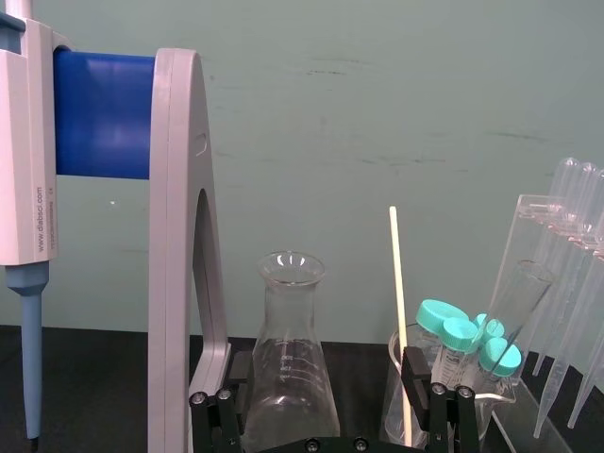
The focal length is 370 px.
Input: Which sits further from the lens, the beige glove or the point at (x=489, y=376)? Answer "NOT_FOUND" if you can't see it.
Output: NOT_FOUND
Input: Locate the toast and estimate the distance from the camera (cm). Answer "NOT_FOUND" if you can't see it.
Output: NOT_FOUND
